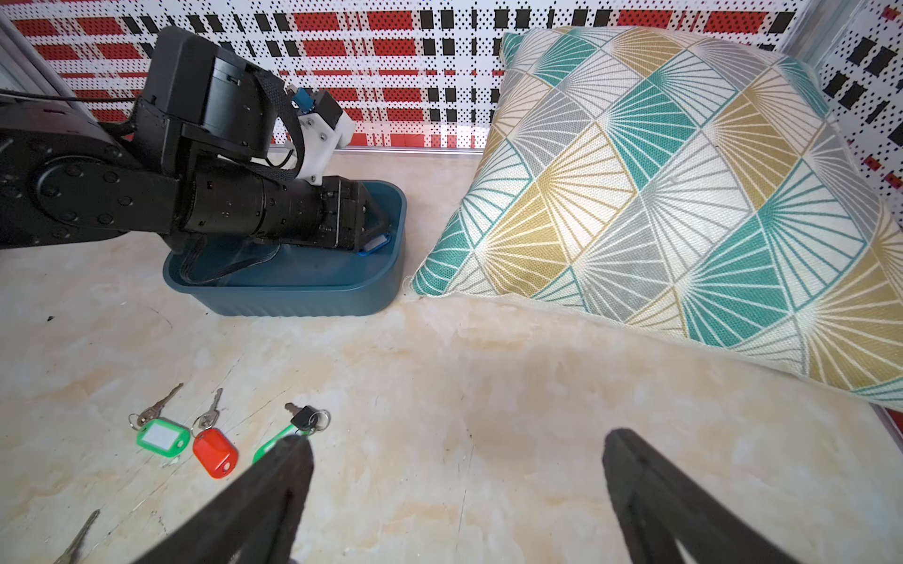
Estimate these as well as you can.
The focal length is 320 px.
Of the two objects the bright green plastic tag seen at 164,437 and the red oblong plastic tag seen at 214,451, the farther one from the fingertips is the bright green plastic tag.
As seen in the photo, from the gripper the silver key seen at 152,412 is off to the left.
